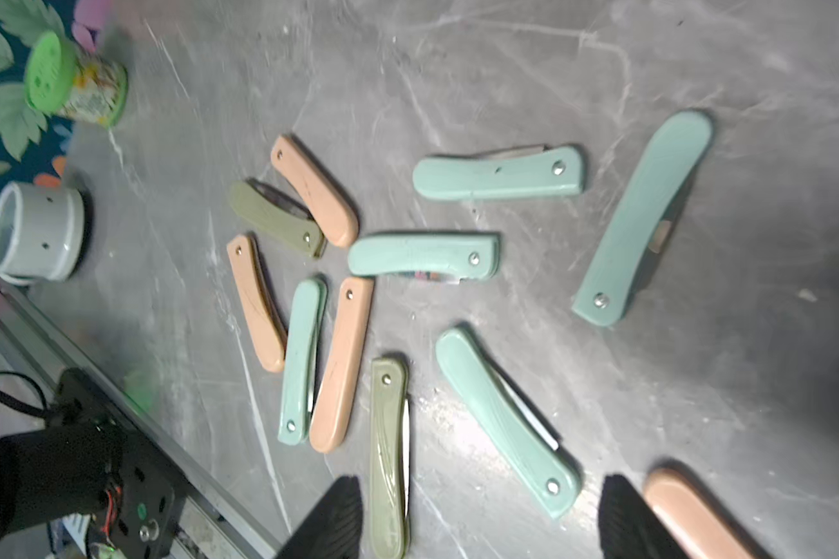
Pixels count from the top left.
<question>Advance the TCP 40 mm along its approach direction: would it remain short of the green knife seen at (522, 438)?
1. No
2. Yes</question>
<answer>2</answer>
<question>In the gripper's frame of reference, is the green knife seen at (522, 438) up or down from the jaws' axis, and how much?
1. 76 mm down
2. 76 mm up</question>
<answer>1</answer>
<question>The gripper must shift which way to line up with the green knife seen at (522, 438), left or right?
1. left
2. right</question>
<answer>2</answer>
